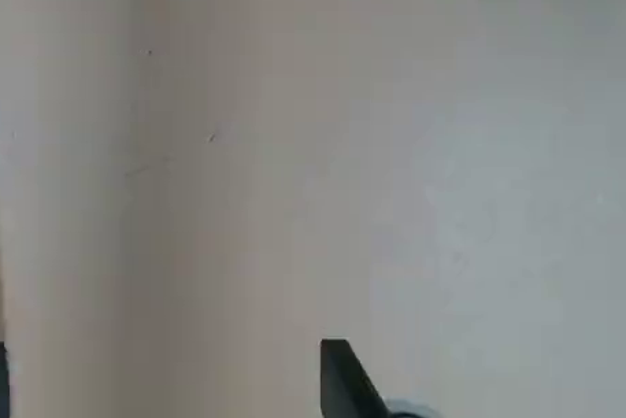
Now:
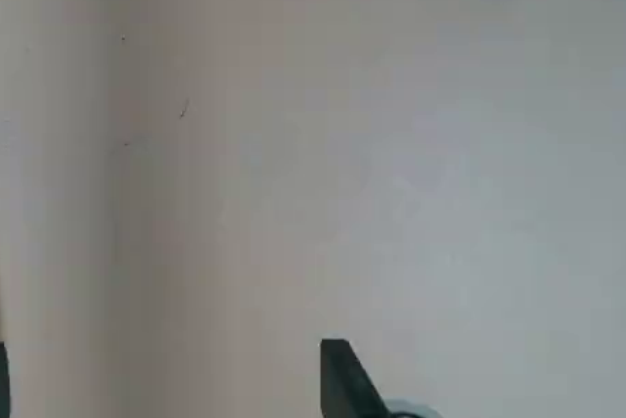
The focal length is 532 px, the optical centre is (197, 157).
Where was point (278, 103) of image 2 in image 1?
[320, 134]
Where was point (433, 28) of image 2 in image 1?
[507, 61]
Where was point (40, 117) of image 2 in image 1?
[54, 131]
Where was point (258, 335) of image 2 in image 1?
[275, 377]
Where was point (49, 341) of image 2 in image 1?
[54, 365]
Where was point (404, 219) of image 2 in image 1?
[449, 270]
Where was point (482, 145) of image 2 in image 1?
[548, 197]
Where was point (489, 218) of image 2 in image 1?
[545, 276]
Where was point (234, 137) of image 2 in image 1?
[267, 168]
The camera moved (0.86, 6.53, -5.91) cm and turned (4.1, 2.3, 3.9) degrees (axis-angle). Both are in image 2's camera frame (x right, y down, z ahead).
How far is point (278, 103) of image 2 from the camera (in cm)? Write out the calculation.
Same point in image 1: (320, 134)
Lens distortion: small
With the camera's turn undone = (320, 134) rotated by (-4.1, -2.3, -3.9) degrees = (297, 165)
Parallax in y = 165 − 103 = 62 px
Pixels from centre = 165 − 157 = 8 px
Depth = (focal length × move down − pixels from centre × move ahead) / parallax = (532 × 6.53 − 8 × (-5.91)) / 62 = (3473.96 − (-47.28)) / 62 = 3521.24 / 62 = 56.8 cm
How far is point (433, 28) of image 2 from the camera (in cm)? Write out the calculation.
Same point in image 1: (507, 61)
Lens distortion: small
With the camera's turn undone = (507, 61) rotated by (-4.1, -2.3, -3.9) degrees = (470, 82)
Parallax in y = 82 − 28 = 54 px
Pixels from centre = 82 − 157 = -75 px
Depth = (focal length × move down − pixels from centre × move ahead) / parallax = (532 × 6.53 − (-75) × (-5.91)) / 54 = (3473.96 − 443.25) / 54 = 3030.71 / 54 = 56.1 cm
